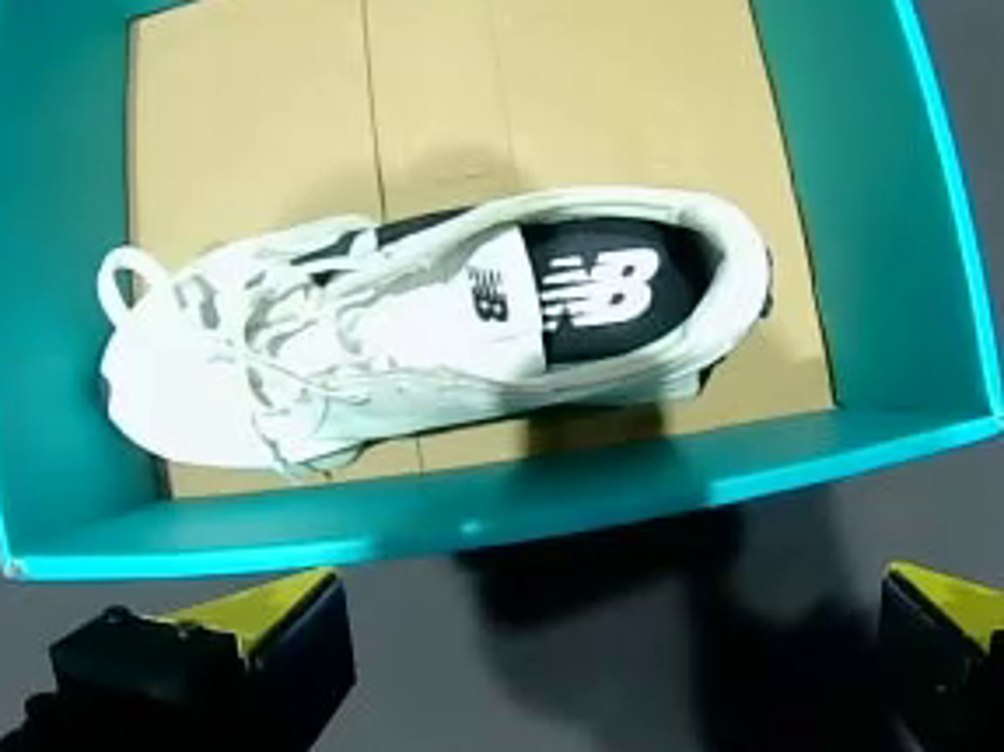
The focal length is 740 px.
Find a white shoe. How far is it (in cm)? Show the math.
Location: (425, 316)
Edges: (422, 219), (451, 427)
Apparent size = √((451 - 422)² + (427 - 219)²) = 210 px
Physical size ≈ 7.6 cm
Depth = focal length · physical size / apparent size = 740 · 7.6 / 210 = 26.8 cm
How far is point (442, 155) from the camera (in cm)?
35.8
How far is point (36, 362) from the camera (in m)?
0.234
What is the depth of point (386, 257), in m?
0.260
